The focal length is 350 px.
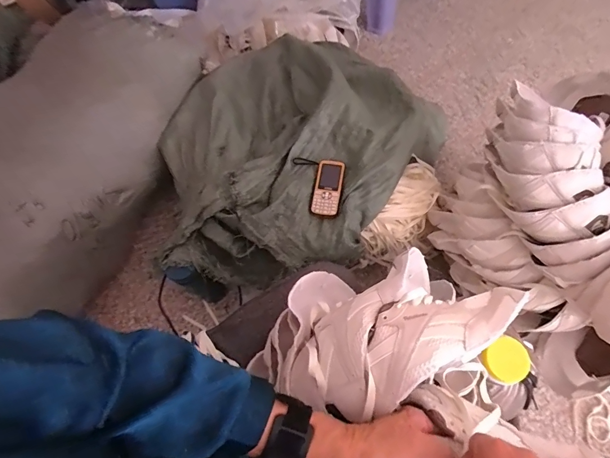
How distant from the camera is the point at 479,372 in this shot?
0.42 meters

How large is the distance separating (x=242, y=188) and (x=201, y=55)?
466 millimetres

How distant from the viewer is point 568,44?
114.0 centimetres

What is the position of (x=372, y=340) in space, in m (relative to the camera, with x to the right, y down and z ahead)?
(0.070, 0.114, 0.349)

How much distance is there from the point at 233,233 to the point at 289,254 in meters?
0.13

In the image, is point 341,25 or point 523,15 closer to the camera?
point 341,25

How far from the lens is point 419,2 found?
1234 millimetres

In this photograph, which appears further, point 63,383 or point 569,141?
point 569,141

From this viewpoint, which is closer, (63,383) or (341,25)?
(63,383)

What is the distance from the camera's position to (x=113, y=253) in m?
0.85

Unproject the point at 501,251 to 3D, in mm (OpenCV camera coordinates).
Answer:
(338, 40, 567)

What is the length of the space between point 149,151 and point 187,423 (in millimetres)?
756

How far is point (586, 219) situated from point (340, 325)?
38.9cm

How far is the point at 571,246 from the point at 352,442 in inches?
16.11

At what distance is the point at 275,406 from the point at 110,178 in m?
0.75

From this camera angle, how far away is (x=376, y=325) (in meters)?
0.36

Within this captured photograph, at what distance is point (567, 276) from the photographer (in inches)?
18.77

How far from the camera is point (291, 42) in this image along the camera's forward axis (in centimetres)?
86.6

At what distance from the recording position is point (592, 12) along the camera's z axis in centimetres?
125.6

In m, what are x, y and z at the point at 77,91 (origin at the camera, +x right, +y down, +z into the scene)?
(-0.631, -0.384, 1.032)

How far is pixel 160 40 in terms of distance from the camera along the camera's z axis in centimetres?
87.6

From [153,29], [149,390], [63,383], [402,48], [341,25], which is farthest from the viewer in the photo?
[402,48]

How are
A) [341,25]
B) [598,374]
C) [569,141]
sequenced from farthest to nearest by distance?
[341,25], [598,374], [569,141]
